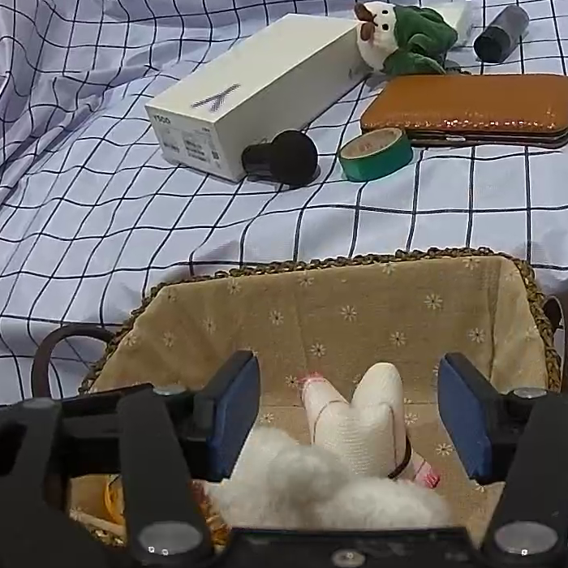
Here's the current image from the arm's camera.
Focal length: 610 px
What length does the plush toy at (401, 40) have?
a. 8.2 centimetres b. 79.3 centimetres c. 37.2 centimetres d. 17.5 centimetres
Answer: a.
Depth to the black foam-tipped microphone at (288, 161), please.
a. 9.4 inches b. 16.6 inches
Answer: b.
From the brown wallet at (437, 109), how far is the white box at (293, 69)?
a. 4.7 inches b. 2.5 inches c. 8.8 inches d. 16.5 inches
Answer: a.
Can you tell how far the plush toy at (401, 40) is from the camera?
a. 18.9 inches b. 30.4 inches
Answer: a.
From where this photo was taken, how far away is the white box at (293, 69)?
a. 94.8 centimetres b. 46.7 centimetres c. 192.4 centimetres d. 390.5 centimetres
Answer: b.
